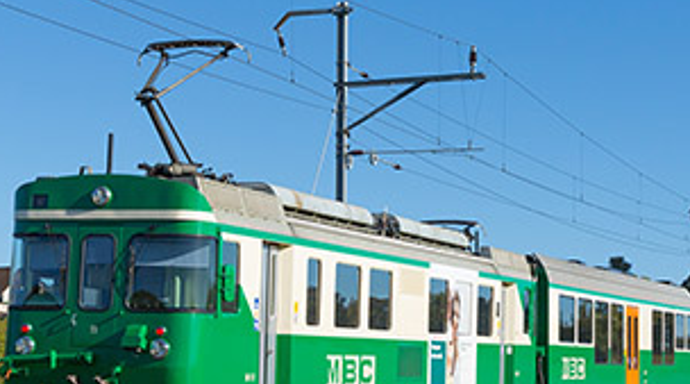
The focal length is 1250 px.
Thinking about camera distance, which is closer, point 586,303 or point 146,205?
point 146,205

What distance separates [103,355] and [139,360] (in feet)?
1.54

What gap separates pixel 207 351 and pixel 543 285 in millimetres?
12311

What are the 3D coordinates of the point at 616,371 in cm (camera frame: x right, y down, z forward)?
(650, 430, 2947)

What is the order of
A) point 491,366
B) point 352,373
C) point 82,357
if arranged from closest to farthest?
point 82,357 < point 352,373 < point 491,366

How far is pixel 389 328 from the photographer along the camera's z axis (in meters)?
18.7

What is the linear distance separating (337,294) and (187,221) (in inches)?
127

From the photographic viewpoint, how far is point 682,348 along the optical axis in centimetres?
3481

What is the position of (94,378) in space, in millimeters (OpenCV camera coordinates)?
(-2828, 2121, 14484)

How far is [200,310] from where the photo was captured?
47.7ft

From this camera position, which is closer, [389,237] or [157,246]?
[157,246]

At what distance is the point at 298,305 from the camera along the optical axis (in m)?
16.3

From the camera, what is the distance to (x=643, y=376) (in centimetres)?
3141

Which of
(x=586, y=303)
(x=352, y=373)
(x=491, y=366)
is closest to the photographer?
(x=352, y=373)

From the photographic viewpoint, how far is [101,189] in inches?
596

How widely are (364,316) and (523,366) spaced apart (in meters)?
7.55

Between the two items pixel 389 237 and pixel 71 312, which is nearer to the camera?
pixel 71 312

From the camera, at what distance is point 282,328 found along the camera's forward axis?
52.4 feet

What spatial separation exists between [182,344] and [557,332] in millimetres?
13324

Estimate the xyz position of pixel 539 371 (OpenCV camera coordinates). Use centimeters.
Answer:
(402, 372, 2565)

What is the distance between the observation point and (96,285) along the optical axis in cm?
1494

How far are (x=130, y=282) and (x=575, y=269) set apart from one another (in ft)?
49.1

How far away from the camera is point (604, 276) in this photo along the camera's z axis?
97.1 ft
